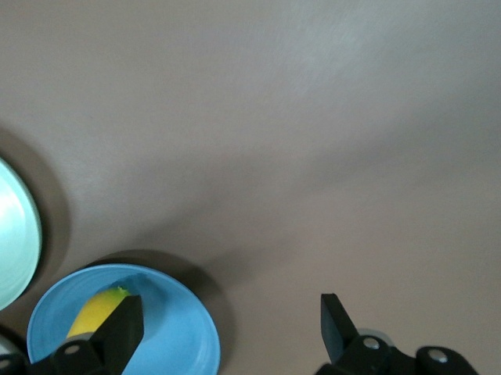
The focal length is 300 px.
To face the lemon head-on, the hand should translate 13 cm left and 7 cm down.
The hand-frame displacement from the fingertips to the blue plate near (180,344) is 7 cm left, 13 cm down and 16 cm forward.
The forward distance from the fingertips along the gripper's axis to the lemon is 11 cm.
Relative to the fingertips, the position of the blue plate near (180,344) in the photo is lower.
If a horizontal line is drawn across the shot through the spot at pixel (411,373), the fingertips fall above it.
